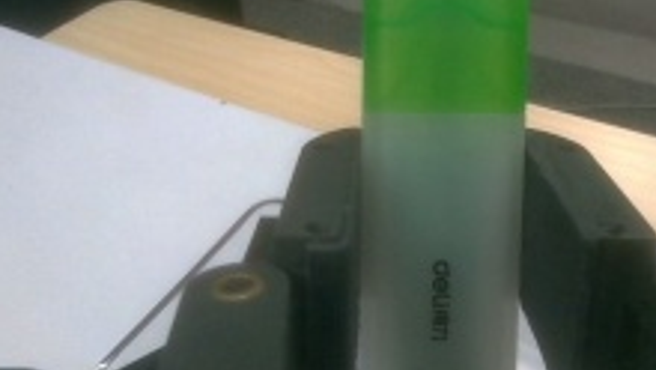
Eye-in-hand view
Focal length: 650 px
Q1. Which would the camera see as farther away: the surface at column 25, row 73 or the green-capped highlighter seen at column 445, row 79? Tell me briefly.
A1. I think the surface at column 25, row 73.

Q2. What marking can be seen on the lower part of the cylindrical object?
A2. Dark lettering runs lengthwise along it, turned on its side.

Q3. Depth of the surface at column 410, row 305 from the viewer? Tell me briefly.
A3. Somewhere near 8.0 cm.

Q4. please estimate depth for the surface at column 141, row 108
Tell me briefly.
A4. The depth is 36.8 cm.

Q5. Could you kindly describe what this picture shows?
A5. The picture shows a close view of a cylinder with a green upper section and a pale lower section between dark gripper parts, with a white sheet-like surface and light wood-coloured material behind it.

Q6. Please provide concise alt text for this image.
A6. A green and translucent cylindrical item stands between the dark jaws of a gripper above a white surface.

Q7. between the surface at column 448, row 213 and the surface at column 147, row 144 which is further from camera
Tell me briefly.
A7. The surface at column 147, row 144, it's more distant.

